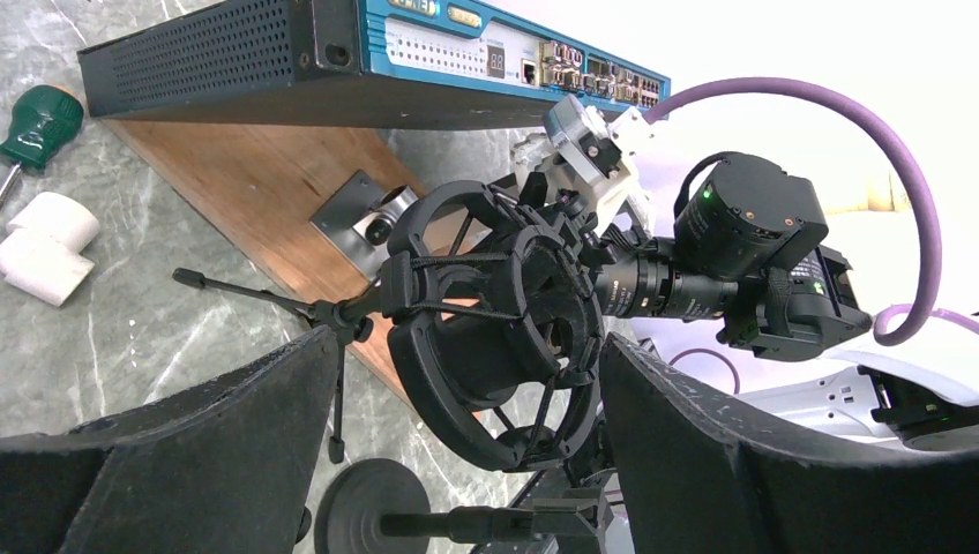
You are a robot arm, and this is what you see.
### Estimate the left/right move needed to align the gripper with the wooden board at (256,173).
8.0 inches left.

### Is the gripper currently to the right of the small metal bracket at (358,196), so that it must move left?
Yes.

### In the approach direction, what's the distance between the fingertips and the wooden board at (256,173)?
10.7 inches.

